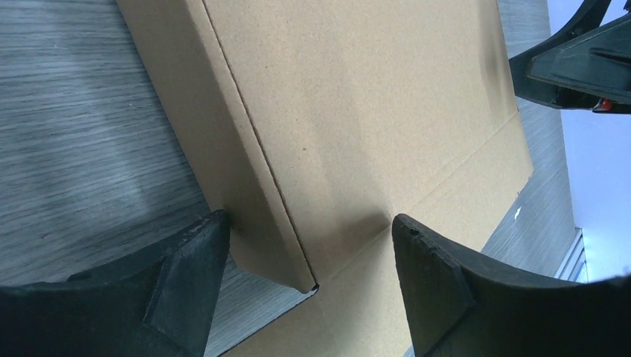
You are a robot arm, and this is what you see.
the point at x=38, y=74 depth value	12.2cm
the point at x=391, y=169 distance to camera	15.9cm
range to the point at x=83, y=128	13.1cm
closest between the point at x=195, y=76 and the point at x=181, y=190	the point at x=195, y=76
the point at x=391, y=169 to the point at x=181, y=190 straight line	10.2cm
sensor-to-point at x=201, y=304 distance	11.1cm
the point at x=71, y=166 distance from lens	12.8cm
